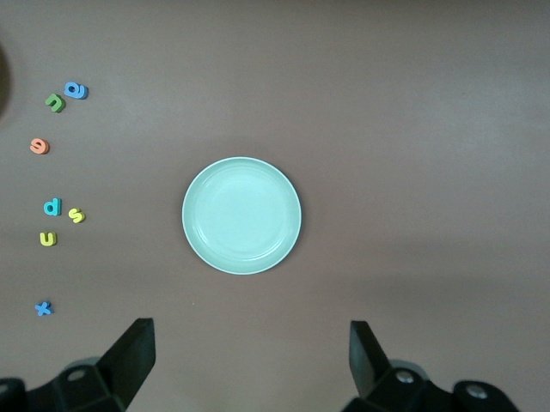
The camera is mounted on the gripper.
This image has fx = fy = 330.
Can I get the width of the blue plate @ (241, 212)?
Answer:
Best guess: 19.8 centimeters.
Please report the distance between the lens and the blue plate @ (241, 212).
Answer:
Roughly 57.3 centimeters from the viewpoint.
